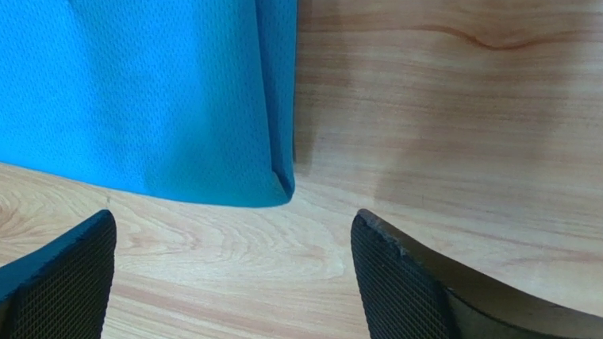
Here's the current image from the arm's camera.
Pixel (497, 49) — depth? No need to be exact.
13 cm
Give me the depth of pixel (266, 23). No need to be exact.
13 cm
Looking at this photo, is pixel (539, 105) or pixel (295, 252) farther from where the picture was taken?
pixel (295, 252)
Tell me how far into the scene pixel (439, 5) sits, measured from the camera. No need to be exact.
13 cm
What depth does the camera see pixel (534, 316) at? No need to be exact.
8 cm
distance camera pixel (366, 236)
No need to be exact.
14 cm
